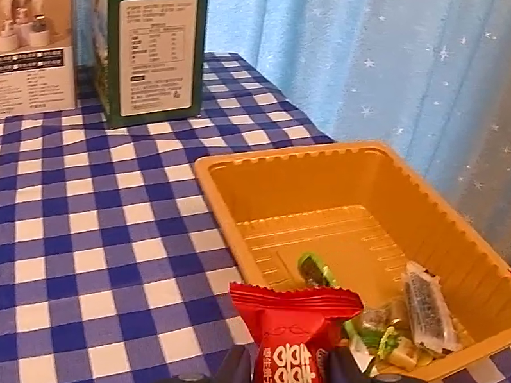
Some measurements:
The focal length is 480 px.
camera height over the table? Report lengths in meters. 0.302 m
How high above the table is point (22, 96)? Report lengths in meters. 0.025 m
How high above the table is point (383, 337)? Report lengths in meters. 0.017 m
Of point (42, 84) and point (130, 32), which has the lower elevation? point (42, 84)
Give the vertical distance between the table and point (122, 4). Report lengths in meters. 0.161 m
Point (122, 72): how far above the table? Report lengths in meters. 0.074 m
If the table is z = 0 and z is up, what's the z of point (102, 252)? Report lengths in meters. 0.000 m
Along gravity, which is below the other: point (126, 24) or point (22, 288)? point (22, 288)
